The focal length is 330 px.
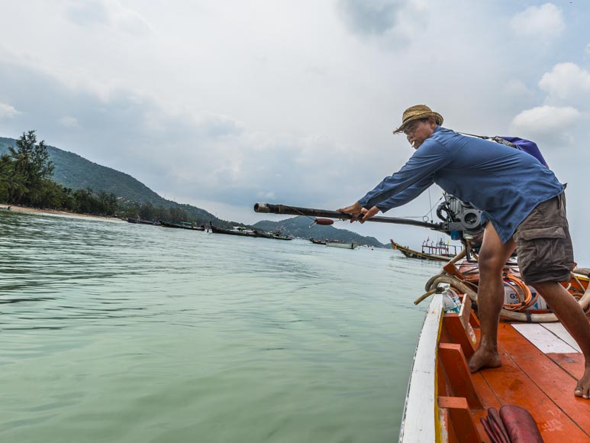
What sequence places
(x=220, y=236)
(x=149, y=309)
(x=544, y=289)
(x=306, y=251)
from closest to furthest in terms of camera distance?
(x=544, y=289) → (x=149, y=309) → (x=306, y=251) → (x=220, y=236)

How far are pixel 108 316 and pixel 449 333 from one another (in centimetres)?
433

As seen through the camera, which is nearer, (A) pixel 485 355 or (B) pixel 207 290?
(A) pixel 485 355

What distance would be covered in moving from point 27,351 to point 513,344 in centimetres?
449

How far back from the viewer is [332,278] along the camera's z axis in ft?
45.6

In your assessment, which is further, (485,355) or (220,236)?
(220,236)

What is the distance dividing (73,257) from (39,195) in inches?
3235

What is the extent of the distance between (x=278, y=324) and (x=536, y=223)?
12.8 ft

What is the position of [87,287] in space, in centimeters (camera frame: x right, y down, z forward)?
(-390, 125, 643)

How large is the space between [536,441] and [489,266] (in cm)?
131

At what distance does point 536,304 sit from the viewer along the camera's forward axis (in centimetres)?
362

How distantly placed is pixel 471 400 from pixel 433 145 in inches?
64.0

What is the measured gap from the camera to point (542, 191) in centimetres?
204

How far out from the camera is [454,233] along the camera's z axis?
6190 mm

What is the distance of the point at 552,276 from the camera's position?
1928 millimetres

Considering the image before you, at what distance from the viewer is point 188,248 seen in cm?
2300

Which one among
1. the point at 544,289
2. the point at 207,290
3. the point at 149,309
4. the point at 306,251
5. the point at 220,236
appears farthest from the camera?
the point at 220,236

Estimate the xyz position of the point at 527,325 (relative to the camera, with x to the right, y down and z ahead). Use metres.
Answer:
(2.50, 1.12, 3.35)

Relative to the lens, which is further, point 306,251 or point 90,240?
point 306,251

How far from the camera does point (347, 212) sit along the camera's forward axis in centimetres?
288

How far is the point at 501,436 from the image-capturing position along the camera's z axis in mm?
1329

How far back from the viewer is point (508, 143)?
263 centimetres

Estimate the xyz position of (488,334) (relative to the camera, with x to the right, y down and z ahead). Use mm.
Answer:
(1376, 799, 2236)
